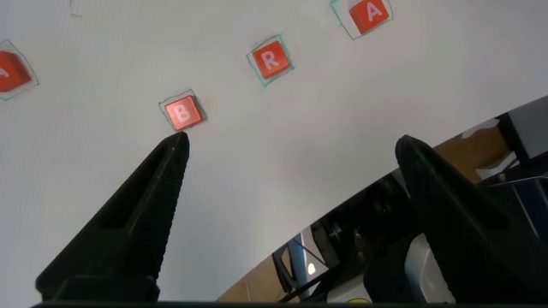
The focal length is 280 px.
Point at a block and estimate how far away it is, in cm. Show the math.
Location: (14, 74)
Edge pixels: (15, 55), (15, 87)
Span in the image = 87 - 55 = 32 px
Actual span: about 3.3 cm
Depth = focal length * actual span / span in the image = 280 * 3.3 / 32 = 28.9 cm
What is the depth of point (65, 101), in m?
0.290
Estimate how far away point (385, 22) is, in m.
0.308
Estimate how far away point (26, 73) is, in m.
0.281
